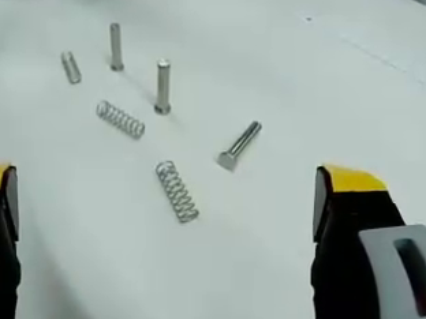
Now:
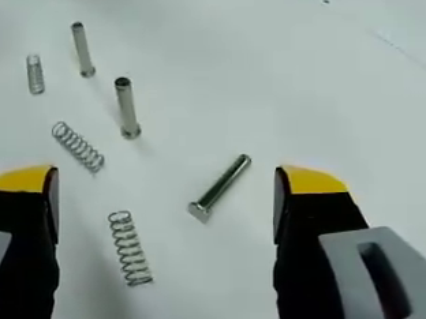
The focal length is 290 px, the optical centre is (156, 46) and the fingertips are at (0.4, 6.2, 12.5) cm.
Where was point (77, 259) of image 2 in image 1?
[126, 208]
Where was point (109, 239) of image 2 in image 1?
[157, 186]
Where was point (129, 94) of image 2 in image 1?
[166, 76]
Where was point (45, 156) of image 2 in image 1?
[88, 132]
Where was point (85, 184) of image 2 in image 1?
[129, 147]
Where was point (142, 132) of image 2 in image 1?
[172, 110]
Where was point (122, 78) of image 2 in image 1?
[163, 60]
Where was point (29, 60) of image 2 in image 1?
[63, 56]
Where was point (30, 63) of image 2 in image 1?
[65, 59]
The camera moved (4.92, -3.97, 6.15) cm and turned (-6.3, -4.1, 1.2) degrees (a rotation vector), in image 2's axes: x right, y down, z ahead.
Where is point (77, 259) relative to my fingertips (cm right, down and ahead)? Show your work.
Same point in image 1: (126, 208)
Lens distortion: too large to triangulate
Depth ≈ 14.3 cm
Right of the camera ≈ -5.1 cm
Down from the camera ≈ 13.7 cm
Offset = (right, down, depth) − fingertips = (-5.1, 13.7, 14.3) − (0.4, 6.2, 12.5) = (-5.5, 7.5, 1.8) cm
Between the fingers? no
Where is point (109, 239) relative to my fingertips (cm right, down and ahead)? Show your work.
Same point in image 1: (157, 186)
Lens distortion: too large to triangulate
Depth ≈ 15.7 cm
Right of the camera ≈ -3.1 cm
Down from the camera ≈ 12.6 cm
Offset = (right, down, depth) − fingertips = (-3.1, 12.6, 15.7) − (0.4, 6.2, 12.5) = (-3.5, 6.4, 3.2) cm
Between the fingers? no
